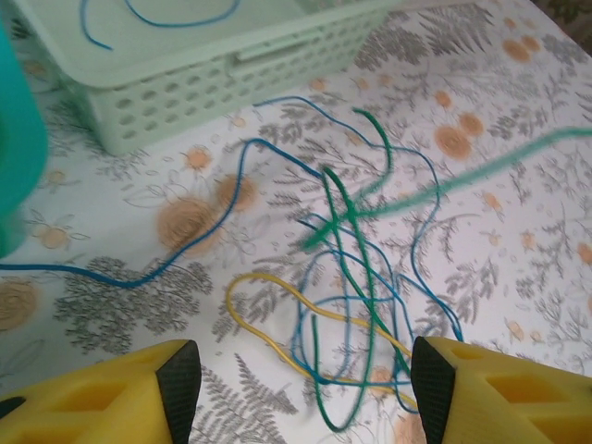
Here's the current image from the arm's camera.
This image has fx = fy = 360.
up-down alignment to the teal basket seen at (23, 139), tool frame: up: 4.3 cm
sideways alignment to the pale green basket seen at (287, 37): left: 1.0 cm
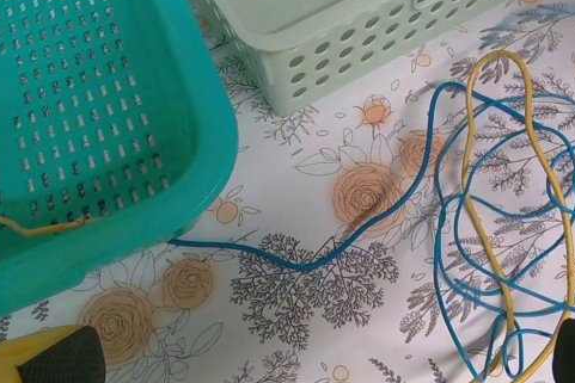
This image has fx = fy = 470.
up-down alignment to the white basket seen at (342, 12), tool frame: up: 4.7 cm
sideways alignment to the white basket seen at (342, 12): right: 0.8 cm
